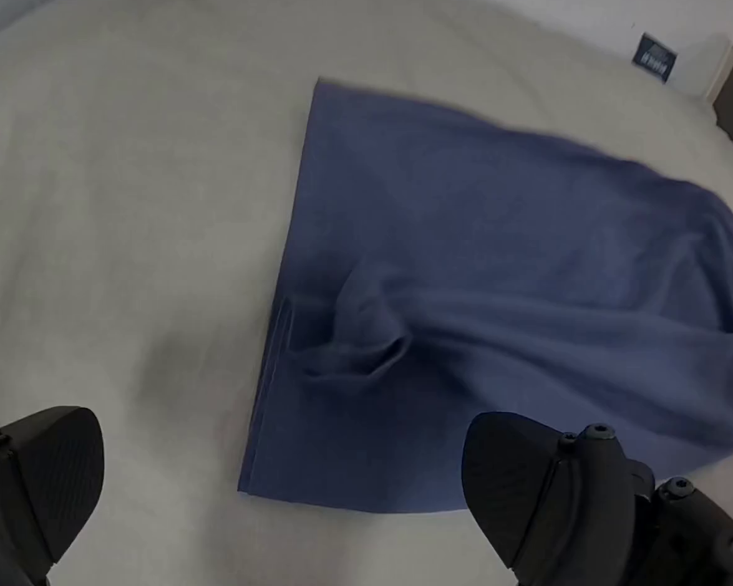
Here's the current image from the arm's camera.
Distance of the surface at (x=173, y=159) relative to the surface at (x=112, y=470) (cm)? Number only. Answer: 20.3
Nearer to camera: the surface at (x=128, y=172), or the surface at (x=112, y=470)? Answer: surface at (x=112, y=470)
Taking the surface at (x=193, y=494) as the reference, how far behind it is the surface at (x=173, y=159) in depth (cm)? Number only. Answer: 8.1
Give me the range from the camera to the surface at (x=43, y=284). (in cm) Number only. Answer: 14.9
What's the distance between the surface at (x=193, y=494) and the surface at (x=43, y=284) (cm)? Number only. Answer: 14.9
What distance separates the surface at (x=256, y=348) from the camera (cm)? Number only. Answer: 16.7
